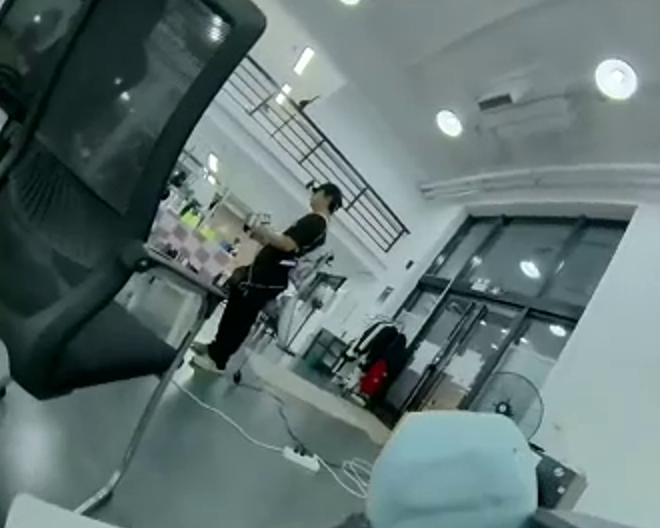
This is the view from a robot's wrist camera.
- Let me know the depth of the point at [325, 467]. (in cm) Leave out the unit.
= 172
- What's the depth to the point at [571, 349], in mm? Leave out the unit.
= 2387
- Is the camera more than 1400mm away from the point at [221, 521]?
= no
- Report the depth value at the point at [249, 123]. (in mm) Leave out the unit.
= 5698
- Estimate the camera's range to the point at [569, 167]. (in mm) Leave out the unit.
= 3854
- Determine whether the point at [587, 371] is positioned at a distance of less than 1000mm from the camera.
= no
